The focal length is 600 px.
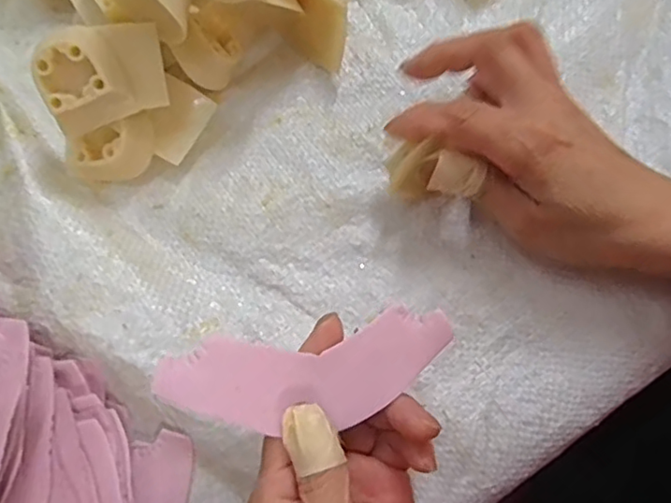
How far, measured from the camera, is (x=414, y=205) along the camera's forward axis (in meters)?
0.311

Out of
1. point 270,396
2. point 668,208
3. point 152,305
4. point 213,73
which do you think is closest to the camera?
point 270,396

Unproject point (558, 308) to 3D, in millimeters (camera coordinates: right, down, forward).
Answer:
(109, 28, 293)

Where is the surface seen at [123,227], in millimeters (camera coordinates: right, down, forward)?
(-107, -12, 302)

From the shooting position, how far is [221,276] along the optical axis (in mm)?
302

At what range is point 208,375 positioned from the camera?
0.717 ft

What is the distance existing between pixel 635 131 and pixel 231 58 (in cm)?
21.7

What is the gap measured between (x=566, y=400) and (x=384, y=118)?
0.557ft

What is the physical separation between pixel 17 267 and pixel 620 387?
296 millimetres

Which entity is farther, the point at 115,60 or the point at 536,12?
the point at 536,12

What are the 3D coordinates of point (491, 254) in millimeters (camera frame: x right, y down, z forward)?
(79, 2, 301)

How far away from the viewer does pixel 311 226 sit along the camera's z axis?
0.307 meters

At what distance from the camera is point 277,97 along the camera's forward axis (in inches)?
12.95

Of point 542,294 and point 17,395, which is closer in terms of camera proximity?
point 17,395

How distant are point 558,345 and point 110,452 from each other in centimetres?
21.1

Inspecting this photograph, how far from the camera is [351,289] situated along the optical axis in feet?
0.984

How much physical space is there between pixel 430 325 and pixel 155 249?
0.474ft

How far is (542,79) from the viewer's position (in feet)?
0.885

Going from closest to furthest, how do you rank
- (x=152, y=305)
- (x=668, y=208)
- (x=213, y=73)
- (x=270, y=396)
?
(x=270, y=396) → (x=668, y=208) → (x=152, y=305) → (x=213, y=73)

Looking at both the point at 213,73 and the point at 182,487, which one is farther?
the point at 213,73

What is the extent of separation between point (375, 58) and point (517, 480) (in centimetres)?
23.0

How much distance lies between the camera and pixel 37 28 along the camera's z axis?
1.123 ft

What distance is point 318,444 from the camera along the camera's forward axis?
0.704ft
